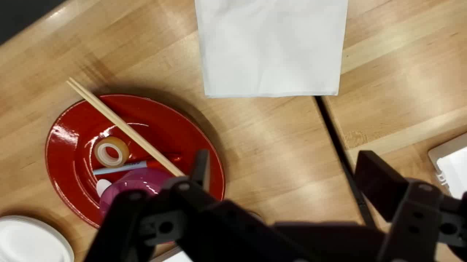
What's the 3D distance the tape roll seen at <111, 162> to the red plate seen at <81, 126>?
(1) 2.5 in
(2) 1.7 in
(3) 3.7 in
(4) 5.5 in
=> (1)
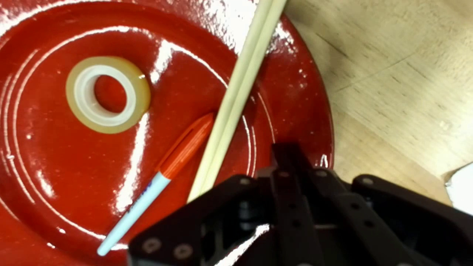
What's the 3D distance the red plate seen at <76, 174> to the tape roll seen at <107, 122>?
(1) 0.7 in
(2) 1.0 in
(3) 1.5 in
(4) 2.1 in
=> (4)
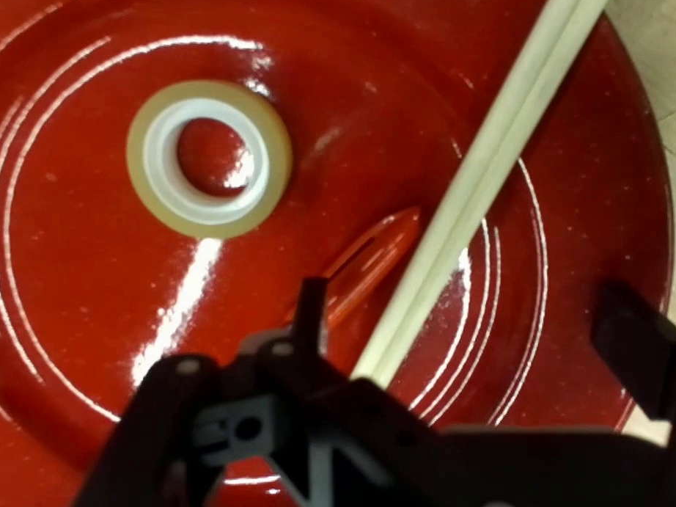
What's the 3D distance the tape roll seen at <204, 216> to the red plate seen at <55, 289>?
(1) 4.3 in
(2) 2.4 in
=> (2)
